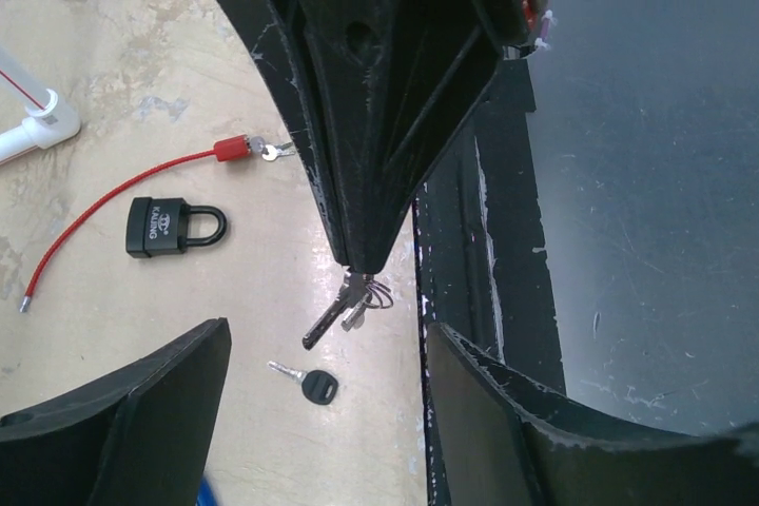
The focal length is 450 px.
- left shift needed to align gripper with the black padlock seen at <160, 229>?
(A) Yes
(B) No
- (A)
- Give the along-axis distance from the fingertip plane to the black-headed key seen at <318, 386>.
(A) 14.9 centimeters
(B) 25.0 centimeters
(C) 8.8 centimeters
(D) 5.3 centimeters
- (C)
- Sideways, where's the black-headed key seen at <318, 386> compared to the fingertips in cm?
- 1.8 centimeters to the left
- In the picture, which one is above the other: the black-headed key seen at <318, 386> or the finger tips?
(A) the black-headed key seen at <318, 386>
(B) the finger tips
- (B)
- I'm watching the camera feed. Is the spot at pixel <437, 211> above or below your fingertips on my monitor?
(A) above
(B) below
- (A)
